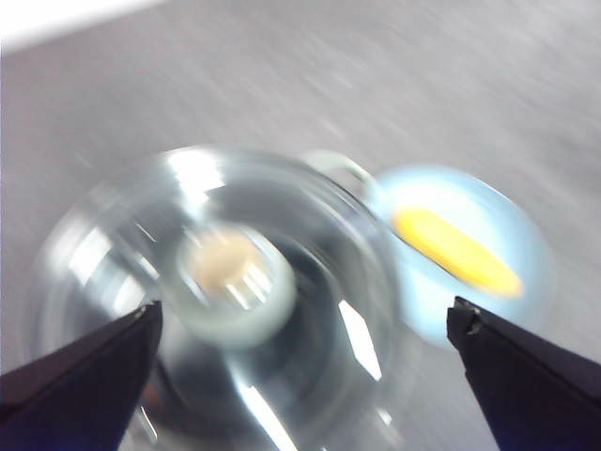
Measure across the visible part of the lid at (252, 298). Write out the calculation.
True span ≈ 23.7 cm
Endpoints: (31, 297), (398, 299)
Span in pixels = √((398 - 31)² + (299 - 297)²) = 367 px
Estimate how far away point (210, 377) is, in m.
0.337
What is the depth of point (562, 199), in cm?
50.5
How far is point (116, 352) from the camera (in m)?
0.103
